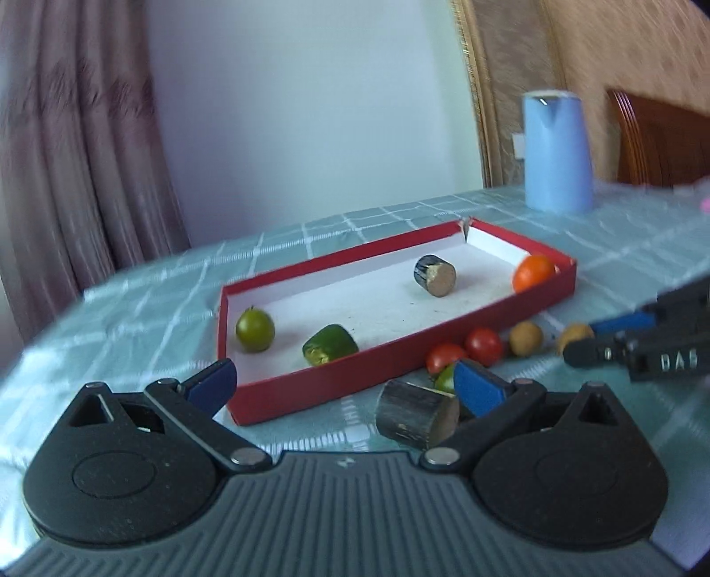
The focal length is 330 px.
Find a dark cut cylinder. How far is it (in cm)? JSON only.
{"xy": [435, 275], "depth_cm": 30.0}
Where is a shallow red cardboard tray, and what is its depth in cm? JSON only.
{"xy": [277, 391], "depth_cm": 19.0}
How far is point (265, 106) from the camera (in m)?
1.102
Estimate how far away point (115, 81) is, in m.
0.869
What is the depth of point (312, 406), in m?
0.206
